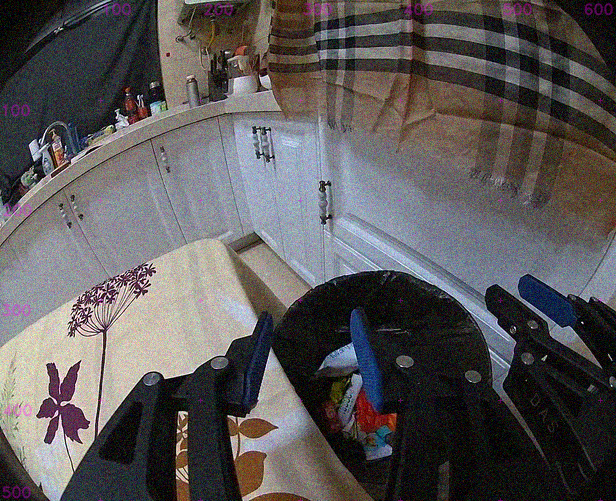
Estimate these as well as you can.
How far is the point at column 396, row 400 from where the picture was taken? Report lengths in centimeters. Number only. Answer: 6.2
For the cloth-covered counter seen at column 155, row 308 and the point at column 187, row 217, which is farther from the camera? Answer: point at column 187, row 217
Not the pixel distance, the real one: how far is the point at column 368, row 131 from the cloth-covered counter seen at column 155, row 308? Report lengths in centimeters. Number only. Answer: 36.0
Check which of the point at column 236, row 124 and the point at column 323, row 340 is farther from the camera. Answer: point at column 236, row 124
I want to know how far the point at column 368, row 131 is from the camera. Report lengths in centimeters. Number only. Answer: 30.5
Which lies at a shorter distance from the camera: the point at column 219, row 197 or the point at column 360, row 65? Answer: point at column 360, row 65
